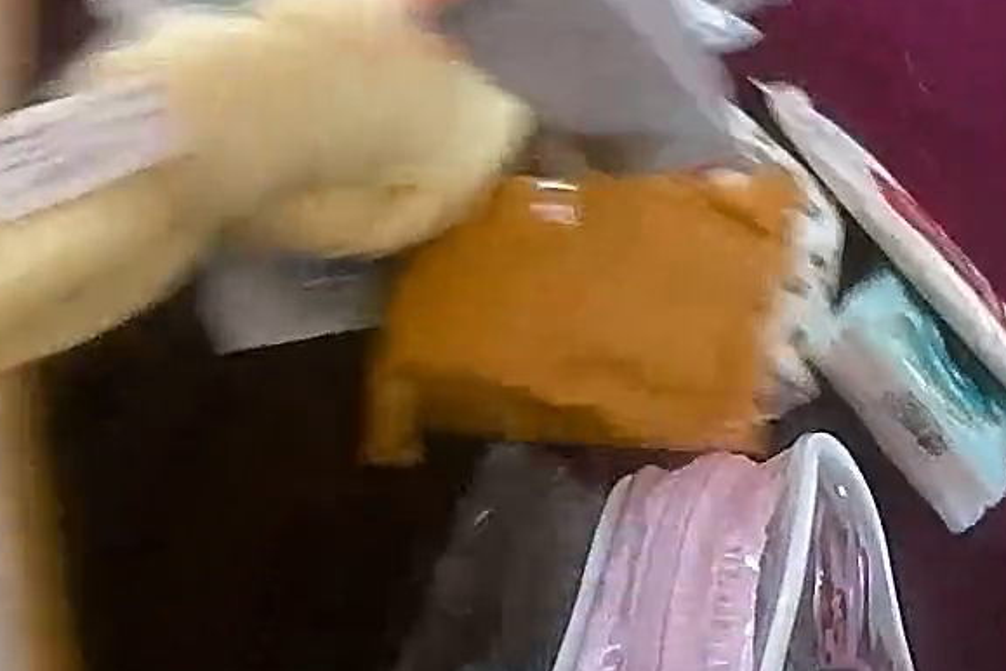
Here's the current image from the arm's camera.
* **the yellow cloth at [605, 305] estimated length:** 7.0 centimeters
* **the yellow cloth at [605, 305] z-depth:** 18.9 centimeters
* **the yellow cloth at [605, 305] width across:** 4.7 centimeters
